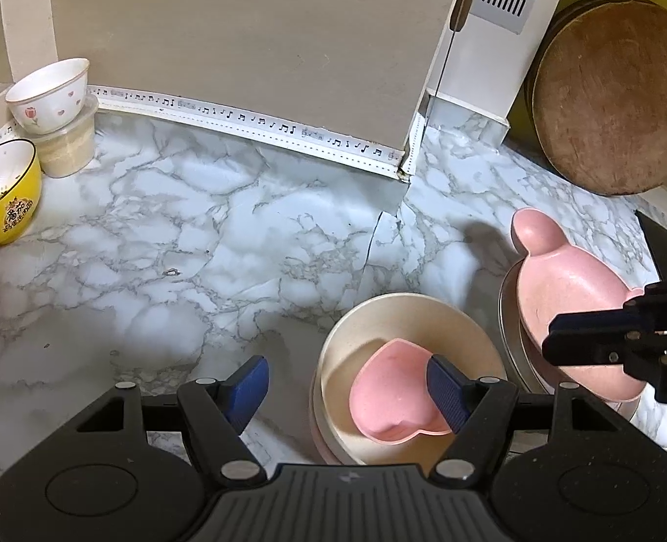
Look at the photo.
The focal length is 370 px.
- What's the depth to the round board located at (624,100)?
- 396 millimeters
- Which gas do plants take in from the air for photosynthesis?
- Carbon dioxide
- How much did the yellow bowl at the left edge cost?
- The photo can't tell us that.
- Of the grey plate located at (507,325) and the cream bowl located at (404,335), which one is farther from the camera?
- The grey plate
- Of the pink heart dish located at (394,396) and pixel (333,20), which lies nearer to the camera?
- The pink heart dish located at (394,396)
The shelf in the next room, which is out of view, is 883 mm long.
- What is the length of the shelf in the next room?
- 883 mm
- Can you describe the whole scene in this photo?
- A black gripper with dark blue pads reaches over a white and grey marble-patterned surface. Below it are stacked bowls, with pink dishes among them, and more bowls sit at the left edge. A grey panel edged with a strip of music notes stands at the back, and a round brown object leans in the top right corner.
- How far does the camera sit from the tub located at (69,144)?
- 341 millimeters
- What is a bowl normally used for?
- A bowl is normally used for holding or serving food.
